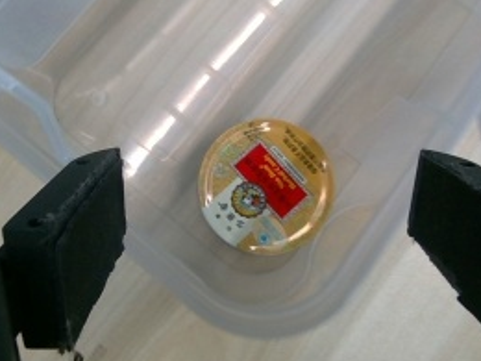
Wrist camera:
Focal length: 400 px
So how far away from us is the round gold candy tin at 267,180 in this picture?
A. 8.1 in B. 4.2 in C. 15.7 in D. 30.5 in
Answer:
A.
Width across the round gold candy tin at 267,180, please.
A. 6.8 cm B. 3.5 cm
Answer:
A.
